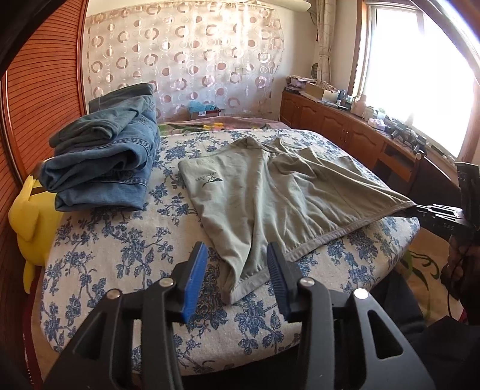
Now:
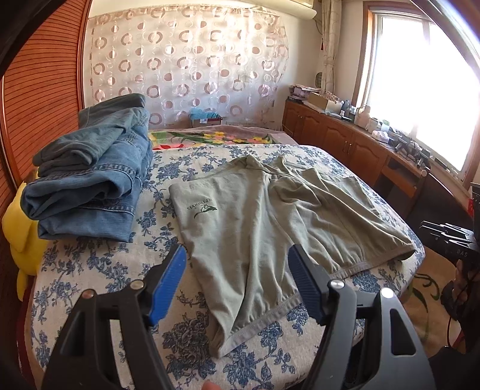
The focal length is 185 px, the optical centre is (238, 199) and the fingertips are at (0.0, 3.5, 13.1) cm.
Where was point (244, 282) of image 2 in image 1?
[251, 235]
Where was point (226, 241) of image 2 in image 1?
[231, 205]
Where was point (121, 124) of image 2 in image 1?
[135, 108]
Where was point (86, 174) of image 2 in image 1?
[107, 147]
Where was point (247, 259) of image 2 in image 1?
[252, 217]
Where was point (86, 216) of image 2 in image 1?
[103, 187]
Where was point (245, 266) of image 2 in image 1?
[250, 222]
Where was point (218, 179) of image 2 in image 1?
[222, 157]
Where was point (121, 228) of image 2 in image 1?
[136, 197]
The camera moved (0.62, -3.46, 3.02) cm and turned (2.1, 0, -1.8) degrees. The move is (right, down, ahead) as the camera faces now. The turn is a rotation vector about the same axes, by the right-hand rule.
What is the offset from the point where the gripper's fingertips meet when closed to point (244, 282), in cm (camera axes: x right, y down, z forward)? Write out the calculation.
Same point in image 1: (251, 235)
Lens distortion: too large to triangulate
Depth by eye ≈ 16.9 cm
Right of the camera ≈ 0.6 cm
Down from the camera ≈ 8.2 cm
Offset = (right, down, depth) − fingertips = (0.6, 8.2, 16.9) − (0.0, 3.5, 13.1) = (0.6, 4.7, 3.8) cm
Would closing now pinch that exact spot? no
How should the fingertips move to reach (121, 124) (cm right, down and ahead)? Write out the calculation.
Same point in image 1: (135, 108)
Lens distortion: noticeable, but triangulation still works here
Corrected for the turn = (135, 108) rotated by (-2.1, 0, 1.8) degrees = (140, 113)
Shift in x = 140 − 121 = 19 px
Pixels from centre = 140 − 238 = -98 px
Depth = (focal length × move right − pixels from centre × move ahead) / shift = (185 × 0.62 − (-98) × 3.02) / 19 = (114.7 − (-295.96)) / 19 = 410.66 / 19 = 21.6 cm
Right of the camera ≈ -17.2 cm
Down from the camera ≈ -11.0 cm
Offset = (right, down, depth) − fingertips = (-17.2, -11.0, 21.6) − (0.0, 3.5, 13.1) = (-17.2, -14.5, 8.5) cm
Would closing now pinch that exact spot? no
